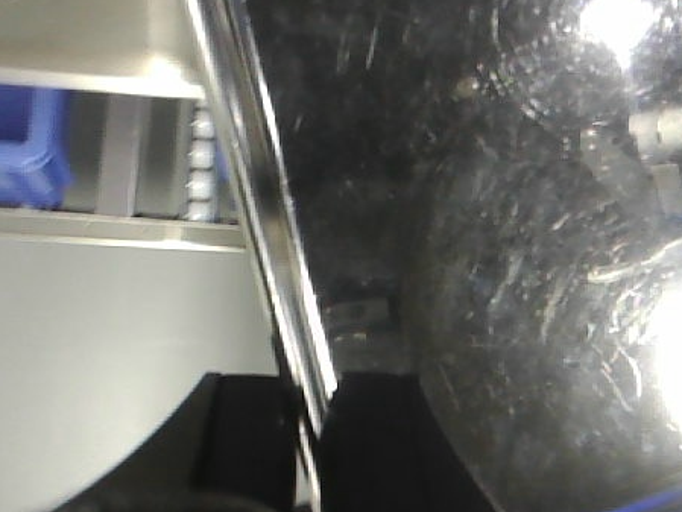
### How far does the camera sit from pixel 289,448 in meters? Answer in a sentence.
Pixel 289,448 appears at a camera distance of 0.103 m.

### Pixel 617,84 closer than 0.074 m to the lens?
No

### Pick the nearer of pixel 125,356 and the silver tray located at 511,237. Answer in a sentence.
Of pixel 125,356 and the silver tray located at 511,237, the camera is closer to the silver tray located at 511,237.

